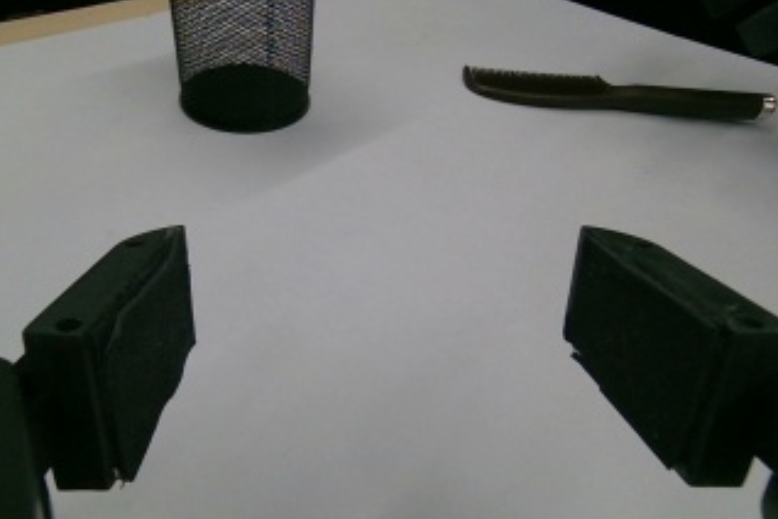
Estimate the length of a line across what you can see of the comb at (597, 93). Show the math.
Real size ≈ 22.8 cm
Edge pixels: (464, 83), (774, 108)
Apparent size = √((774 - 464)² + (108 - 83)²) = 311 px
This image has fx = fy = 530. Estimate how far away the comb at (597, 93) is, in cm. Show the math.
Depth = focal length × real size / apparent size = 530 × 22.8 / 311 = 38.9 cm
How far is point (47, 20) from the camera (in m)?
0.453
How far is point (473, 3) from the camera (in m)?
0.540
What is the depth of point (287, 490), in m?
0.170
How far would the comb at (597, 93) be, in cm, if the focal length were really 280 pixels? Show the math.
Depth = focal length × real size / apparent size = 280 × 22.8 / 311 = 20.5 cm
